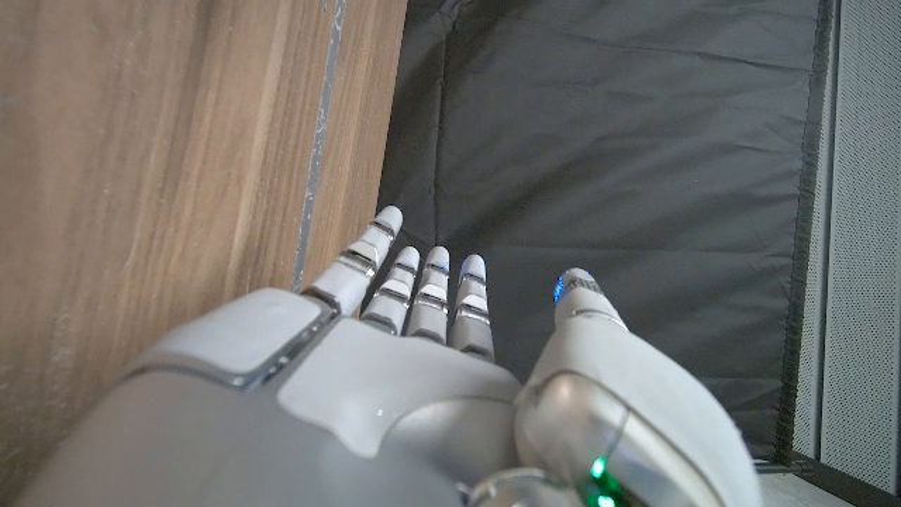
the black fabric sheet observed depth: 602 millimetres
